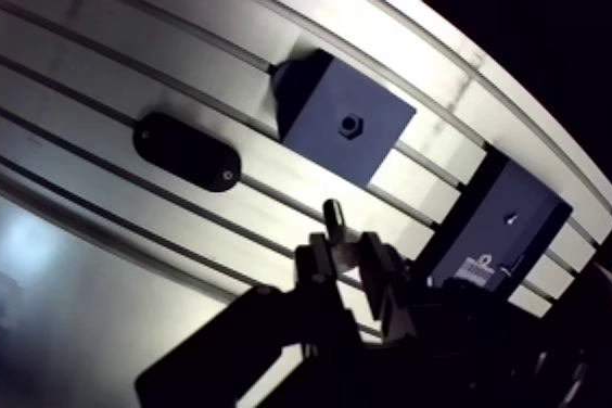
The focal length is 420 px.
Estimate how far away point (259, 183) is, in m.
0.393
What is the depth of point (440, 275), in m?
0.433
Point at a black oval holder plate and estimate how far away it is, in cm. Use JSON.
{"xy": [180, 149], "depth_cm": 35.4}
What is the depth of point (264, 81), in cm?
34.5
